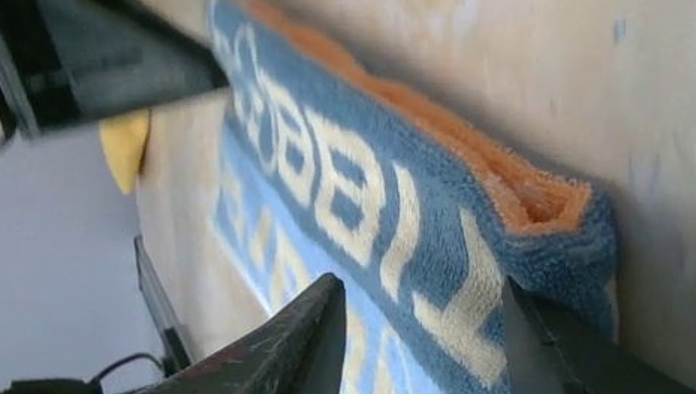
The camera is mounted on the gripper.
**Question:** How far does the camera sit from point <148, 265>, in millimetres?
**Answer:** 783 mm

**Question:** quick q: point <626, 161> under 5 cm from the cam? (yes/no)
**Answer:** no

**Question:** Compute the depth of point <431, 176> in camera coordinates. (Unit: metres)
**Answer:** 0.157 m

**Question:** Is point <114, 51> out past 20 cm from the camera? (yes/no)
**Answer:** yes

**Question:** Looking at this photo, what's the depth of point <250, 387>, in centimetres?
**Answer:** 8.5 cm

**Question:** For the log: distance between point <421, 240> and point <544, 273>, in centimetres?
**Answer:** 4.9 cm

